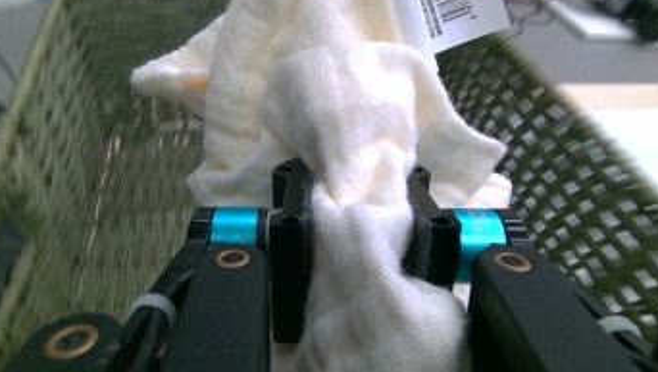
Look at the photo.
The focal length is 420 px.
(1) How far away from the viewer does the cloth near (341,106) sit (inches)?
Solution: 4.1 inches
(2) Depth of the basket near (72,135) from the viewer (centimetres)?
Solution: 22.5 centimetres
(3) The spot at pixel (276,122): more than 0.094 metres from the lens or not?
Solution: Yep
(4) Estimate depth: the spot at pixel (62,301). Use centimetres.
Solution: 20.8 centimetres
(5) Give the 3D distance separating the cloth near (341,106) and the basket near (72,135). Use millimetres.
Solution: 190 millimetres
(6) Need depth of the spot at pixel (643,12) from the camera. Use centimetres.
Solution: 204.8 centimetres
